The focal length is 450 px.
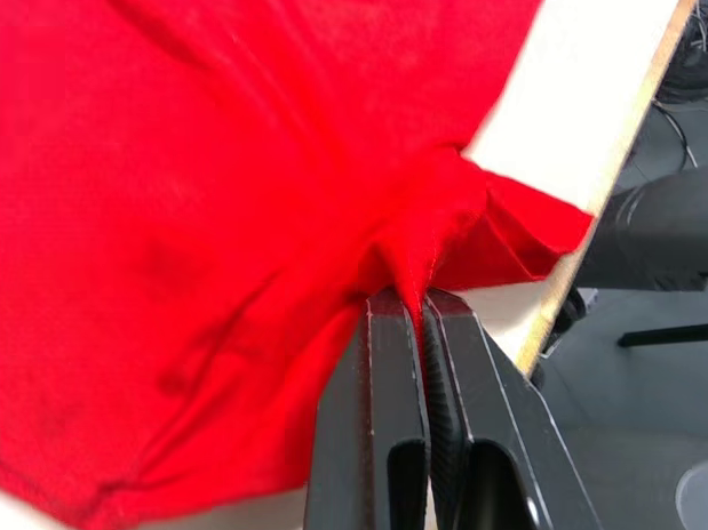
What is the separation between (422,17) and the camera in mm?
164

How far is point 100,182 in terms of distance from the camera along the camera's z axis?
0.13 meters

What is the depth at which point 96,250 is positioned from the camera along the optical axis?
122 mm

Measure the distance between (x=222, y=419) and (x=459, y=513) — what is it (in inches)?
2.41

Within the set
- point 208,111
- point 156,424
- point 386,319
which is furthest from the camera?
point 208,111

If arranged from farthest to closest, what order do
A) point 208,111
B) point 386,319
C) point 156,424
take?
1. point 208,111
2. point 156,424
3. point 386,319

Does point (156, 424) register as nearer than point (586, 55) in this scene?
Yes

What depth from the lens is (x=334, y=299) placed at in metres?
0.11

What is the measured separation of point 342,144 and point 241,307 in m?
0.06

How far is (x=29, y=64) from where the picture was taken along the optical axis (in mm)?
143

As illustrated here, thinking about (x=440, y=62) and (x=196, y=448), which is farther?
(x=440, y=62)

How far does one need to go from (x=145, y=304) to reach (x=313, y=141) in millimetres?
68

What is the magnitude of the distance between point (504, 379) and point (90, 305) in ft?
0.34

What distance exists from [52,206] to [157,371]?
59 mm

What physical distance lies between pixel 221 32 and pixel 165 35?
1.9 centimetres

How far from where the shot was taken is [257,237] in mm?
124

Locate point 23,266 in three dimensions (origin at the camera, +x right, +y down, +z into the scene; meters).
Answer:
(-0.089, 0.000, 0.120)

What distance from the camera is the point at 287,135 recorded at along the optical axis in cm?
14.0

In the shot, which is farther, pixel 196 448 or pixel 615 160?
pixel 615 160

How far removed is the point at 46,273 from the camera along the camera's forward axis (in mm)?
119

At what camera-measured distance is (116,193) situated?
129mm

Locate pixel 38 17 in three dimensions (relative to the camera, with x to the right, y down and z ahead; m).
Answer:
(-0.104, -0.082, 0.147)

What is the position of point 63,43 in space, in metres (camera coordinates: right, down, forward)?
(-0.096, -0.073, 0.147)
